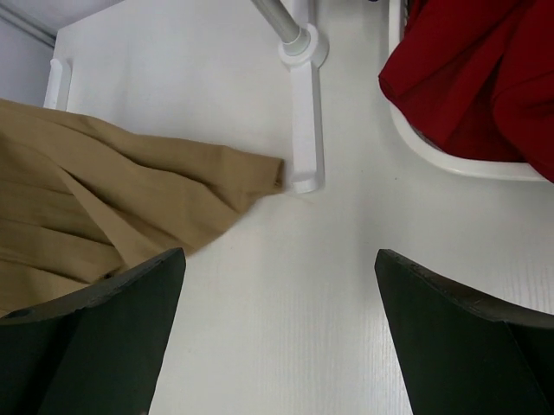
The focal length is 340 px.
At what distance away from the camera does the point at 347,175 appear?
1.249ft

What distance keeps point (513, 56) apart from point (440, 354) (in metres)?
0.225

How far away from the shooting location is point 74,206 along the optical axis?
1.469 feet

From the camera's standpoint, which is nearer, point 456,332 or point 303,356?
point 456,332

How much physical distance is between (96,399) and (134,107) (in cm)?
55.6

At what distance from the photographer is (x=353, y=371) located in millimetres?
340

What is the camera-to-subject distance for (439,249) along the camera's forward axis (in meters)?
0.328

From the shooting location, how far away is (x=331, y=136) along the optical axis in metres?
0.399

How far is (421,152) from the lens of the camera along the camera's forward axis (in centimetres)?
27.4

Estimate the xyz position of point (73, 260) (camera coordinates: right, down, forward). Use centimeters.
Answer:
(-27.6, 8.1, 44.0)

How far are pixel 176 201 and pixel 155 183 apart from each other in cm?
3.2

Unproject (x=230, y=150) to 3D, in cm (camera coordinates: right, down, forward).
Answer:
(-6.4, -6.0, 41.5)

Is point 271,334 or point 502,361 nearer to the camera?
point 502,361

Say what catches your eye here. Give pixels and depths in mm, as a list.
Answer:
- white basket [450, 160]: 263 mm

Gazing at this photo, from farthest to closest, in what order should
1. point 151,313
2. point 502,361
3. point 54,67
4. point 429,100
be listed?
point 54,67
point 429,100
point 151,313
point 502,361

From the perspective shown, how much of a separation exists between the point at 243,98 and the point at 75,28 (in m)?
0.487

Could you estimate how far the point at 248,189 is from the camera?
40.6 cm

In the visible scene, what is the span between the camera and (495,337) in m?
0.070
